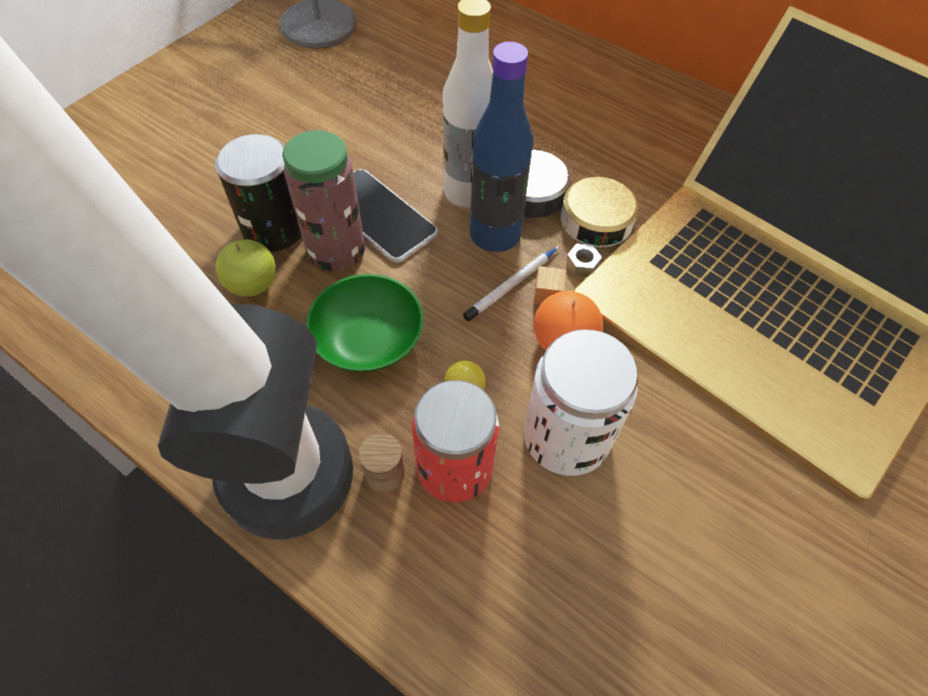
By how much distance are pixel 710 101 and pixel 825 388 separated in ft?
1.48

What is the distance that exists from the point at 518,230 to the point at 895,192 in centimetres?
39.0

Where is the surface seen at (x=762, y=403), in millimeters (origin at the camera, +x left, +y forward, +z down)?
(-290, 647, 54)

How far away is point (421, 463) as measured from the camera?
0.55 m

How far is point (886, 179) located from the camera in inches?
27.05

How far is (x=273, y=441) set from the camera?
43.2 cm

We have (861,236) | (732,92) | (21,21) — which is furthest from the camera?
(732,92)

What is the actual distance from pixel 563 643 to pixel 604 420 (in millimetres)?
186

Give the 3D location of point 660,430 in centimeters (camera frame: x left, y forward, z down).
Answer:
(-19.0, 64.2, 8.0)

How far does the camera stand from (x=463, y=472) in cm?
53.5

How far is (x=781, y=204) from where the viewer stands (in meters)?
0.75

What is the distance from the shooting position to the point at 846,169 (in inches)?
27.76

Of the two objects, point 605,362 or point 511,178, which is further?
point 511,178

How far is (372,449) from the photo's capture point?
0.58 meters

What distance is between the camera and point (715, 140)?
77.2cm

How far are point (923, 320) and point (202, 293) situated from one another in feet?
2.33

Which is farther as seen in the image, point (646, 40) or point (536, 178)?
point (646, 40)

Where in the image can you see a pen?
(507, 285)
